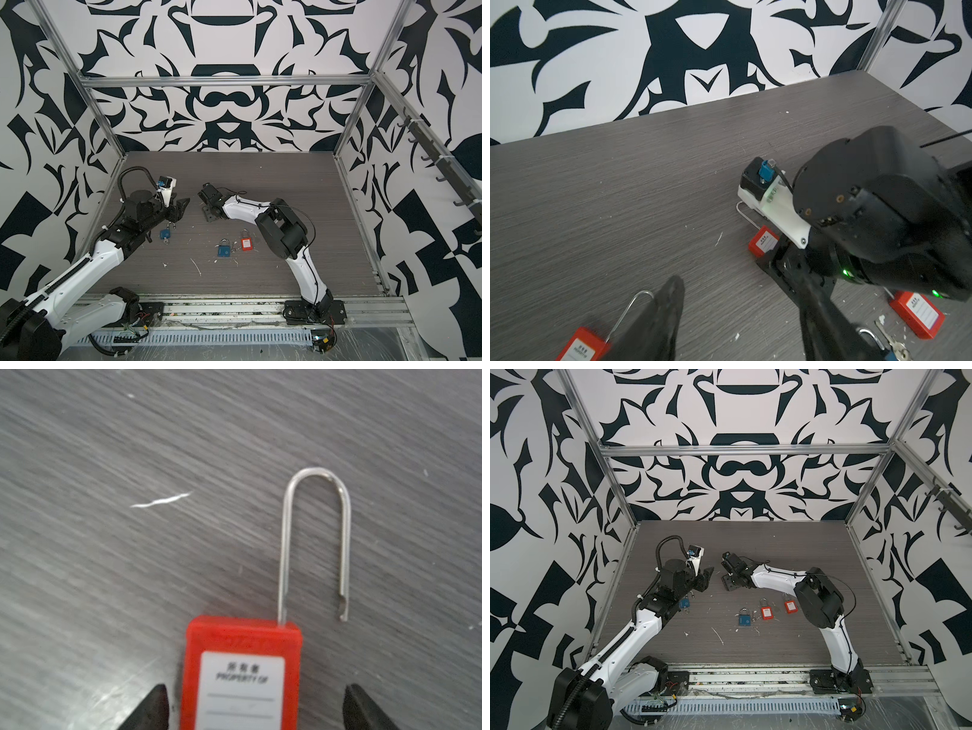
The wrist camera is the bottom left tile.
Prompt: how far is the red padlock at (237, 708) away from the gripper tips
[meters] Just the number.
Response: 0.008

